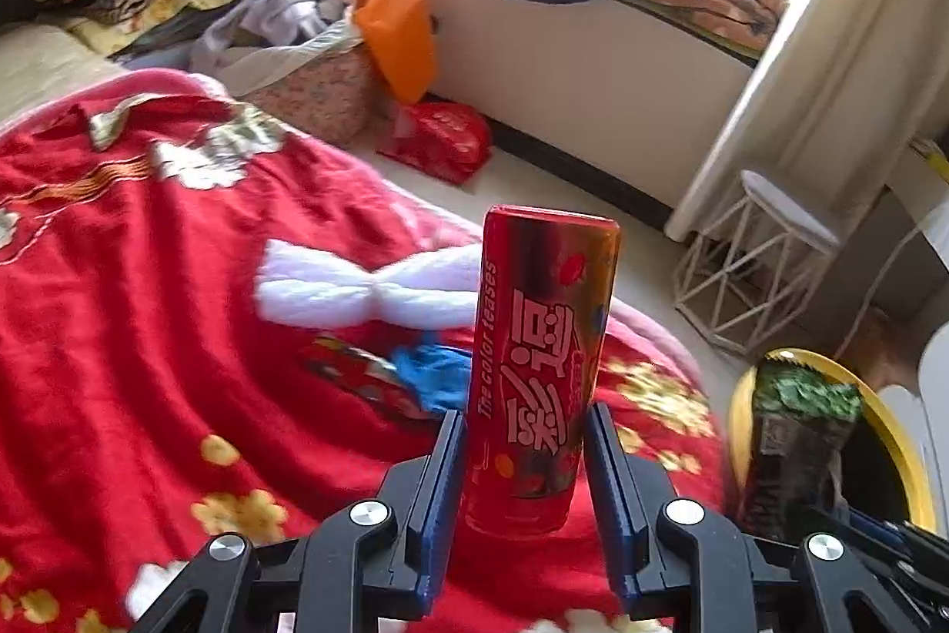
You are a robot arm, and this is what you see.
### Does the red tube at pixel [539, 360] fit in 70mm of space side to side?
yes

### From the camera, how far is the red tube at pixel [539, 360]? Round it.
around 4in

